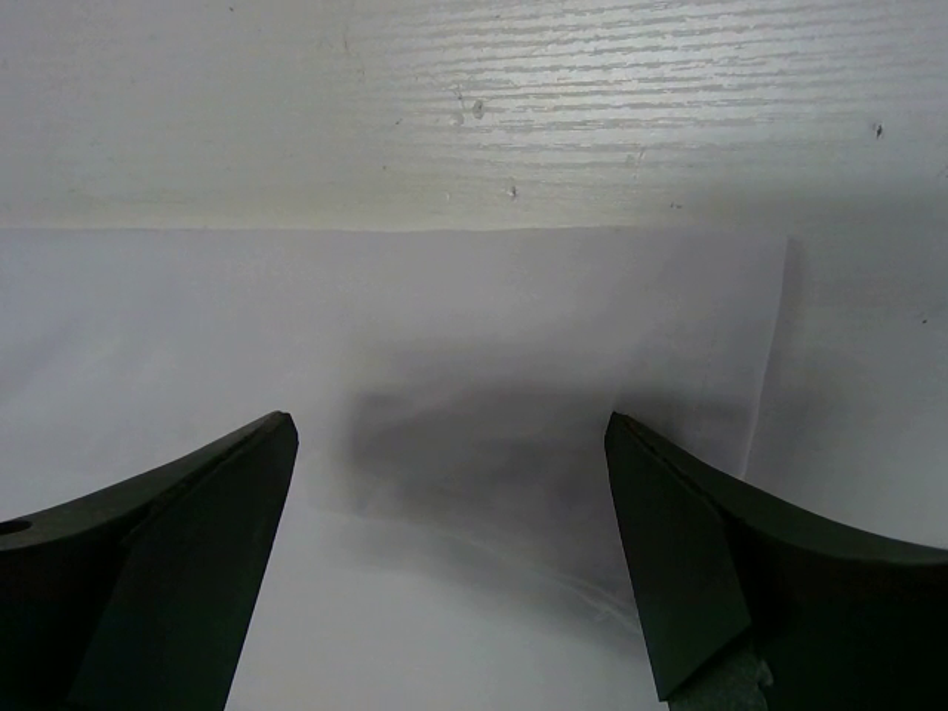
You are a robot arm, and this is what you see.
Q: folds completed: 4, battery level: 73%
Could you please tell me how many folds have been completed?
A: 4 folds
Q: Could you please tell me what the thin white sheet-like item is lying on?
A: A pale, wood-grained surface
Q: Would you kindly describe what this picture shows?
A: Two dark gripper fingers reach in from the lower corners over a thin, white, sheet-like item, with shadows falling across it.
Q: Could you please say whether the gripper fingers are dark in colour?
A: Yes, they are dark.
